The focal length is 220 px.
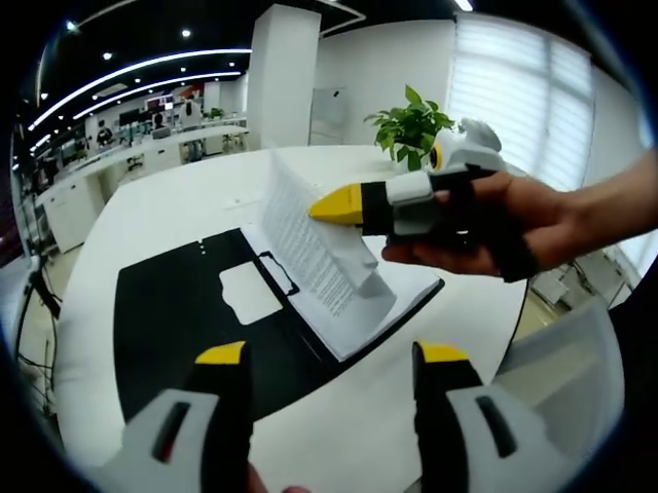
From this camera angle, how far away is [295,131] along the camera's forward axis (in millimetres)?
2715

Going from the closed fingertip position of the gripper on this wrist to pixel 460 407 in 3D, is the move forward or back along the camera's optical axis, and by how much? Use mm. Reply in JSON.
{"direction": "back", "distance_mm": 70}

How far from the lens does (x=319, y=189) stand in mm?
593

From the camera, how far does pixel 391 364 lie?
0.21 metres

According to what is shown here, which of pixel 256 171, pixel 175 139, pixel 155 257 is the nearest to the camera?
pixel 155 257

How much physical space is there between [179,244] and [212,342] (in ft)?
0.76

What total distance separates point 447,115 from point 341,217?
255.1 centimetres

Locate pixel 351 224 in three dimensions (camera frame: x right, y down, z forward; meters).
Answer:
(0.016, -0.018, 0.177)

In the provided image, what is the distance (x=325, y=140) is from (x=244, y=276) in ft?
11.78

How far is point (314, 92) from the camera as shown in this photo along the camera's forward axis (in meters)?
3.01

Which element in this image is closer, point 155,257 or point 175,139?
point 155,257

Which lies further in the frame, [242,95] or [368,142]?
[242,95]

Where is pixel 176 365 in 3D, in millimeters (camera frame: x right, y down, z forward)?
(-174, 133, 169)

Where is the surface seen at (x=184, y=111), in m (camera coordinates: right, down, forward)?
(-2.854, -2.630, 2.867)

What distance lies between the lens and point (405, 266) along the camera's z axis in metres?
0.33

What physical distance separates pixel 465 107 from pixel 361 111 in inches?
58.28

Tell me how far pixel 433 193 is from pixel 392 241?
0.187 feet

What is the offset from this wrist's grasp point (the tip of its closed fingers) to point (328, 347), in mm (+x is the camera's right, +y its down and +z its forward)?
(-7, 50, 100)

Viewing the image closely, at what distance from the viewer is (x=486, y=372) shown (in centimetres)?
19.0

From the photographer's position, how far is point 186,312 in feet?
0.75

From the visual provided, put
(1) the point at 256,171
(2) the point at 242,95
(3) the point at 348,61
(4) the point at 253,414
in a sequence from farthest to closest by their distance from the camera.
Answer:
1. (2) the point at 242,95
2. (3) the point at 348,61
3. (1) the point at 256,171
4. (4) the point at 253,414

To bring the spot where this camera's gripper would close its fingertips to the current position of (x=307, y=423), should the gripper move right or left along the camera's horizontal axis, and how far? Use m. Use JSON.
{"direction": "left", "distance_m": 0.025}

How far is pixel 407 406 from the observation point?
0.549 ft

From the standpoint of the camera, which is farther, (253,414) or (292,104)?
(292,104)

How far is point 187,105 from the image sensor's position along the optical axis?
284.6cm

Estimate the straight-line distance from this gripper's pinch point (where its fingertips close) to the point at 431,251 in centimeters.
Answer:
10.4
